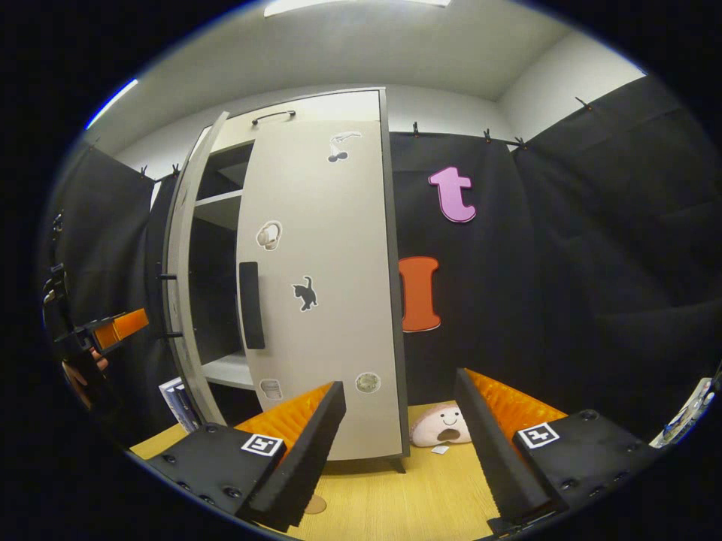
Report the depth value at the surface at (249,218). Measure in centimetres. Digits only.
41.3

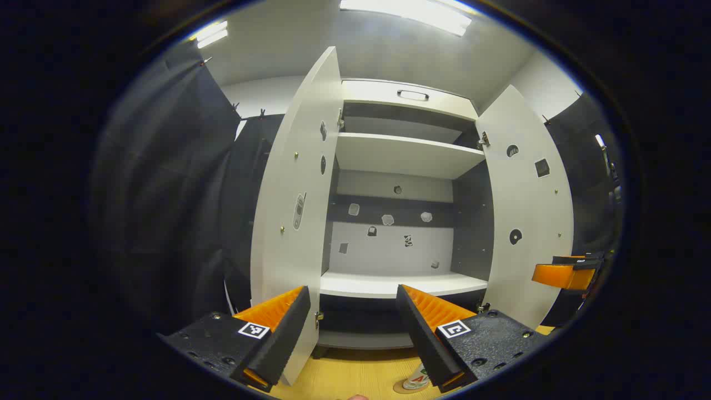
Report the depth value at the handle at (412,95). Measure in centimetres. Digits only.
52.1

